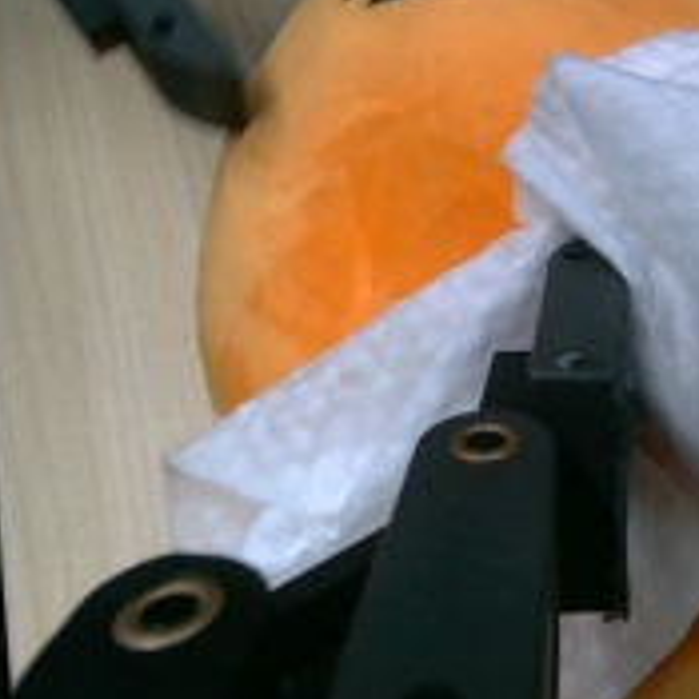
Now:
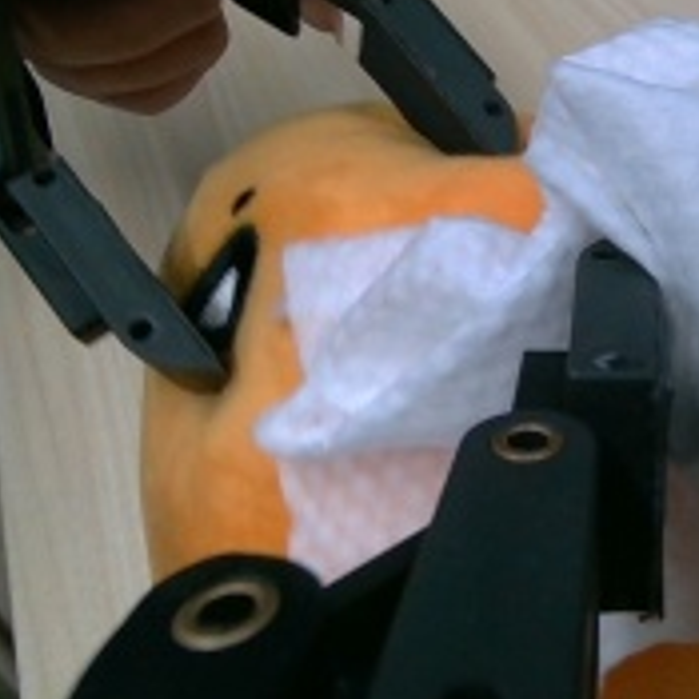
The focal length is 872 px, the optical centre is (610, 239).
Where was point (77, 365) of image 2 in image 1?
[70, 238]
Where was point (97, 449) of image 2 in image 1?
[88, 321]
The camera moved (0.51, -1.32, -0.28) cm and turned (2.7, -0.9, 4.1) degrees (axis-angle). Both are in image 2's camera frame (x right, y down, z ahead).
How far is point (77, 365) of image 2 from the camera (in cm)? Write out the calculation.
Match in image 1: (70, 238)
Lens distortion: small
Without the rotation = (70, 238) rotated by (-2.7, 0.9, -4.1) degrees = (90, 317)
Disparity in y = 317 − 365 = -48 px
Pixels from centre = 317 − 239 = 78 px
Depth = (focal length × move down − pixels from centre × move ahead) ÷ disparity = (872 × (-1.32) − 78 × (-0.28)) ÷ (-48) = (-1151.04 − (-21.84)) ÷ (-48) = -1129.2 ÷ (-48) = 23.5 cm
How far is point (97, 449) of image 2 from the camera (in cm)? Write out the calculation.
Match in image 1: (88, 321)
Lens distortion: small
Without the rotation = (88, 321) rotated by (-2.7, 0.9, -4.1) degrees = (112, 398)
Disparity in y = 398 − 449 = -51 px
Pixels from centre = 398 − 239 = 159 px
Depth = (focal length × move down − pixels from centre × move ahead) ÷ disparity = (872 × (-1.32) − 159 × (-0.28)) ÷ (-51) = (-1151.04 − (-44.52)) ÷ (-51) = -1106.52 ÷ (-51) = 21.7 cm
